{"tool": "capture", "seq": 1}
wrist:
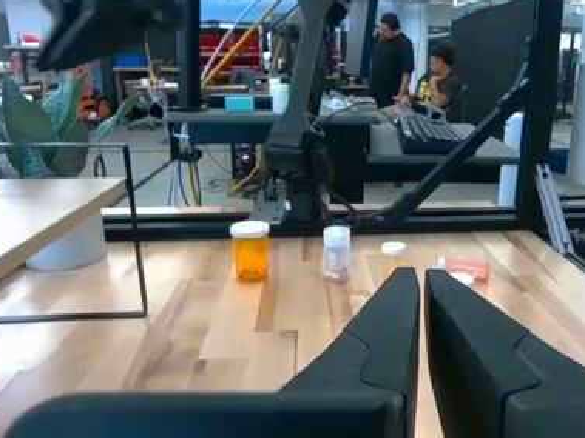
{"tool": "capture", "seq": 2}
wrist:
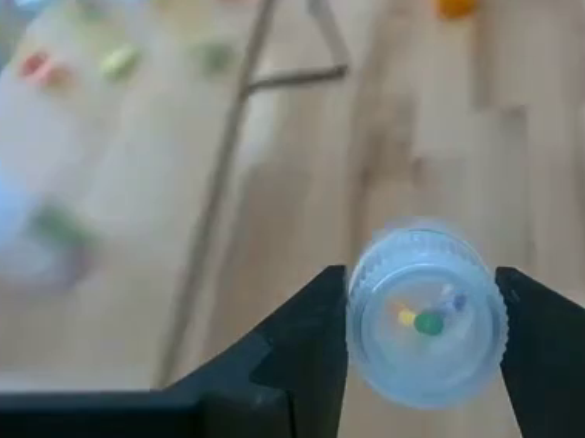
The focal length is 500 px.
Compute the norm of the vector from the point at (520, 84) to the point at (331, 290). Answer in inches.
14.3 inches
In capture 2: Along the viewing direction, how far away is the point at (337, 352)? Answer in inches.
3.4 inches
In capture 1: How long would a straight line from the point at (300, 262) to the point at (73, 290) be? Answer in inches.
8.2 inches
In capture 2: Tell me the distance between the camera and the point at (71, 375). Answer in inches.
8.9 inches
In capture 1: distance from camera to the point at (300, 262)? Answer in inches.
20.5 inches
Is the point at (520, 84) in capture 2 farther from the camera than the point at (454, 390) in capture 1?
Yes
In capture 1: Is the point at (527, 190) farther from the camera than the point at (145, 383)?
Yes
